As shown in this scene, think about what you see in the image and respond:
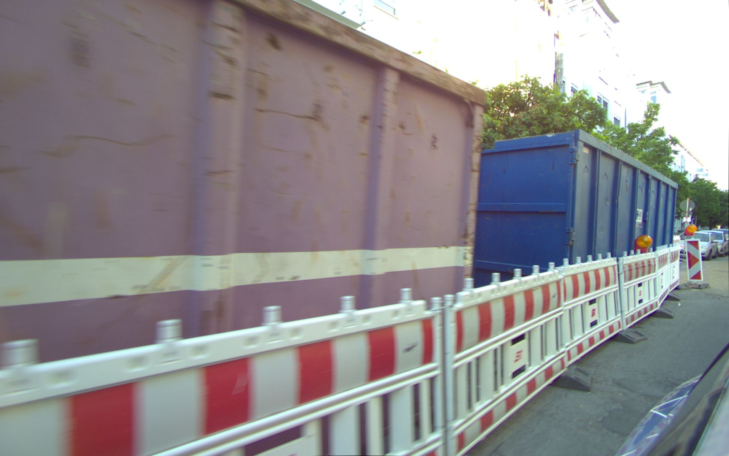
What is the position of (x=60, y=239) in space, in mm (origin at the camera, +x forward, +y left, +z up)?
(1367, 1085, -56)

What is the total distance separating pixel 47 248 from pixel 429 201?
2.16 metres

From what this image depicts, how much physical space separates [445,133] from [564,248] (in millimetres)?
2559

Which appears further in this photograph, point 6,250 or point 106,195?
point 106,195

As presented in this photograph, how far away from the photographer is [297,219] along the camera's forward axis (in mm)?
1976

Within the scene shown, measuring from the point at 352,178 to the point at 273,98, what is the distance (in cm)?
67

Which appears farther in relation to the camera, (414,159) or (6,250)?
(414,159)

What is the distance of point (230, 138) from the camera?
5.38 feet

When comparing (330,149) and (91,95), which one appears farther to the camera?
(330,149)

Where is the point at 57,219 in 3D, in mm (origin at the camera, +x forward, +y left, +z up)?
(1368, 1095, 14)

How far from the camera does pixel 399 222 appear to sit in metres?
2.55

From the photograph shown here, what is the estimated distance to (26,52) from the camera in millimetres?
1272

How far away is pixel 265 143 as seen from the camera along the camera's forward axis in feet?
5.92

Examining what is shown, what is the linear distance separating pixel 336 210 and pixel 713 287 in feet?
38.6

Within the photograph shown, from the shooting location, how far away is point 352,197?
7.46 ft

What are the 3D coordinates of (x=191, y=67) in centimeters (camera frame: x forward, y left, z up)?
(159, 71, 63)

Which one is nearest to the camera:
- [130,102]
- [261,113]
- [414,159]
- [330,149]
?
[130,102]

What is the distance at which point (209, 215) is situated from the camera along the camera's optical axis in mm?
1698

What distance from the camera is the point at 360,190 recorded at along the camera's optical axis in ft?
7.66

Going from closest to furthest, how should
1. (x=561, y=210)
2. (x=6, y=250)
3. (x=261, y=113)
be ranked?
(x=6, y=250)
(x=261, y=113)
(x=561, y=210)

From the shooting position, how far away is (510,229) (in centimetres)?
489

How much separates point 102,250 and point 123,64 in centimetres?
69

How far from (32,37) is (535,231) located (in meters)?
4.75
